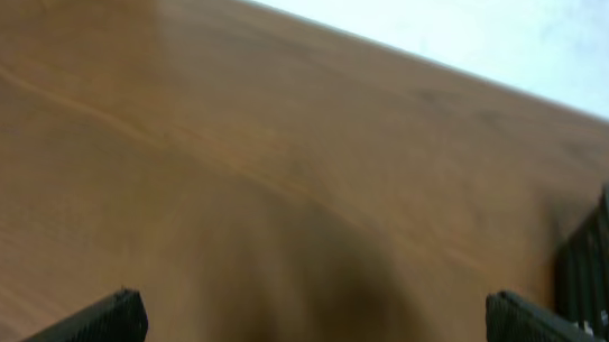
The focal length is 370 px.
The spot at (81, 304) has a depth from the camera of 258 millimeters.
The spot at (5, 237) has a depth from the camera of 285 millimeters.
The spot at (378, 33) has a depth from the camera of 561 millimeters.
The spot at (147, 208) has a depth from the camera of 320 millimeters.
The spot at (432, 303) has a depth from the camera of 291 millimeters.
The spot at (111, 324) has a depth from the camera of 85 millimeters.
